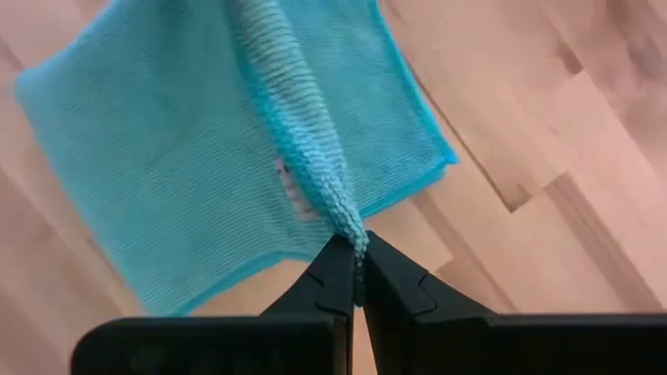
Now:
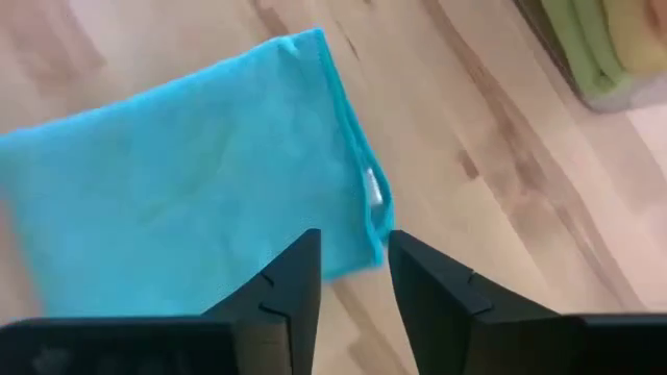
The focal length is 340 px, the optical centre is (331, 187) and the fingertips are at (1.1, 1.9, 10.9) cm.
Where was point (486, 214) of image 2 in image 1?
[590, 114]
